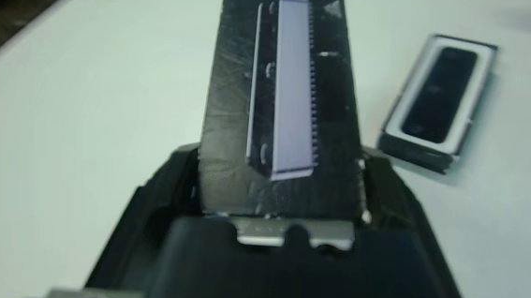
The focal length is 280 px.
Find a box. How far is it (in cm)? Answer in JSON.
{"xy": [282, 151], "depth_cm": 9.4}
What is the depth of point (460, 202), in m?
0.176
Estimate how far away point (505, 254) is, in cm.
15.8
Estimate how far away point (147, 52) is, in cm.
32.1
